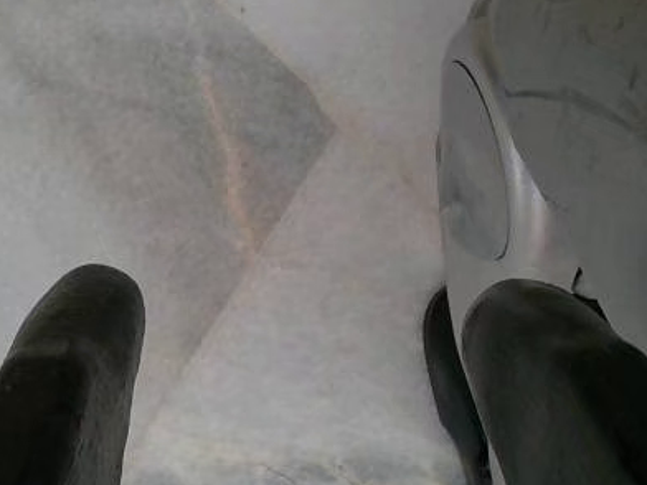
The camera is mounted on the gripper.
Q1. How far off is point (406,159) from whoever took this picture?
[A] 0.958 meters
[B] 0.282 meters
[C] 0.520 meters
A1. C

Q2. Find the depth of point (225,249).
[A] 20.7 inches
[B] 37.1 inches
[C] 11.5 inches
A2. A

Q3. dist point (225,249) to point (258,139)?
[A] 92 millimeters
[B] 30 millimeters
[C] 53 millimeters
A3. A

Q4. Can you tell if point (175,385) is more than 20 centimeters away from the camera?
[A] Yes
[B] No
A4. A

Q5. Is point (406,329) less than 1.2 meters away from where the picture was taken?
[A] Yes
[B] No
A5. A

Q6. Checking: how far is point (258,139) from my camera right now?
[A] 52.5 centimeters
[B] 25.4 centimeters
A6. A

